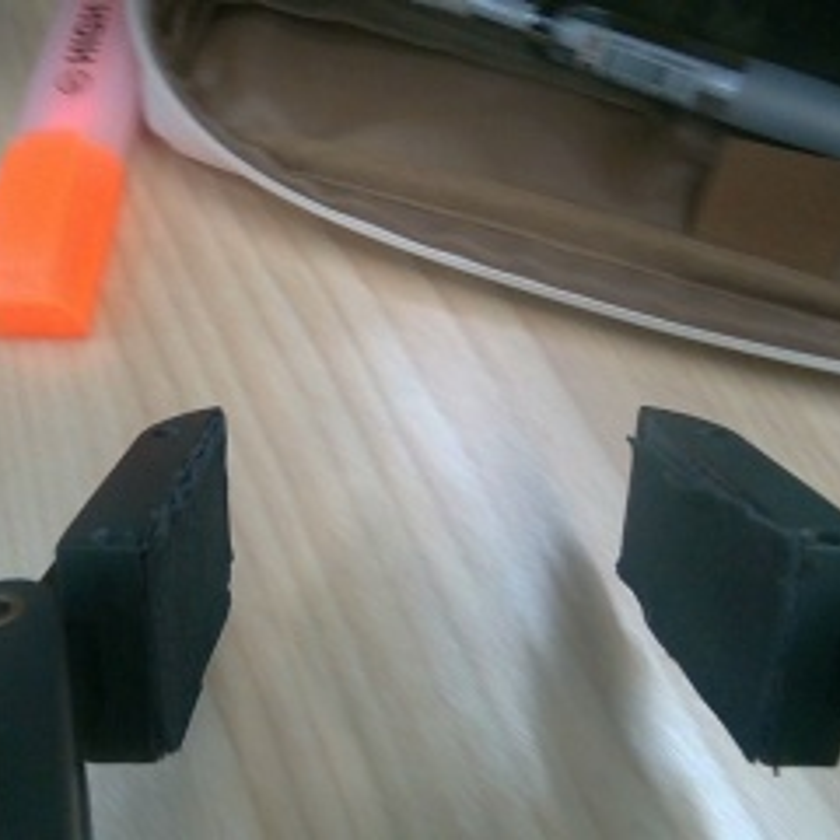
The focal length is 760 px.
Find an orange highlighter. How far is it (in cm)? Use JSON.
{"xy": [47, 229], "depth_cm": 14.4}
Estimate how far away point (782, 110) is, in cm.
13.7
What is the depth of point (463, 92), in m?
0.164
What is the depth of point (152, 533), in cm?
6.9
